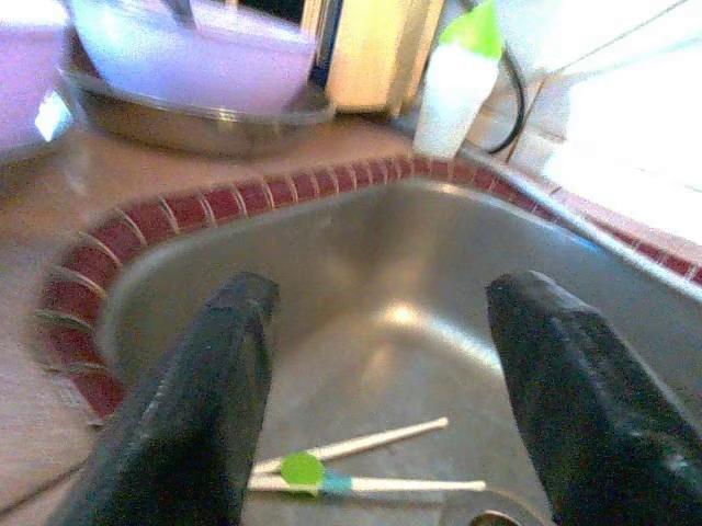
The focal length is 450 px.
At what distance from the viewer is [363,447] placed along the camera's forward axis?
0.973 ft

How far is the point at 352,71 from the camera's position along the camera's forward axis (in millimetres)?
333

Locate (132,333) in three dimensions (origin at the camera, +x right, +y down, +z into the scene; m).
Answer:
(-0.074, 0.026, 0.149)

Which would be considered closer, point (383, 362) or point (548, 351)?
point (548, 351)

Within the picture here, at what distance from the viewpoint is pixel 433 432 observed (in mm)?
321

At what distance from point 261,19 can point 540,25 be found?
237 millimetres

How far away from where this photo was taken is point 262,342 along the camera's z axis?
0.271ft

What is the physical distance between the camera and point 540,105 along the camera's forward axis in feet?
1.292

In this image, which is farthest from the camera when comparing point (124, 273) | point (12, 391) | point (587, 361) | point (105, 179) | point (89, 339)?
point (105, 179)

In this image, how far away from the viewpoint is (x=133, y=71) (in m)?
0.217

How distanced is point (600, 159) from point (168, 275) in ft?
1.191

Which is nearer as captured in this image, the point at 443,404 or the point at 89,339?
the point at 89,339

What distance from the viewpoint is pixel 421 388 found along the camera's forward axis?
13.92 inches

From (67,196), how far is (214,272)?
0.068 meters

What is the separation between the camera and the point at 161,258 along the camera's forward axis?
17.8 centimetres

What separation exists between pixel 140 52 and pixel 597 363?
0.231m

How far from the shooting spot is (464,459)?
30.9cm

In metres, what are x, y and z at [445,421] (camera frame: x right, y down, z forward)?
(0.072, 0.124, 0.332)

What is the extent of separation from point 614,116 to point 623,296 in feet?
0.517

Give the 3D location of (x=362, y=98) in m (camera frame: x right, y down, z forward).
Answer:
(0.010, -0.129, 0.354)

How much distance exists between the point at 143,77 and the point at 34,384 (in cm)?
17.0

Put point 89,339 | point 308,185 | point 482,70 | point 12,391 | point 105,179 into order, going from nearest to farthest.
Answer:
point 12,391
point 89,339
point 105,179
point 308,185
point 482,70

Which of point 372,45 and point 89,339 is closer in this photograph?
point 89,339
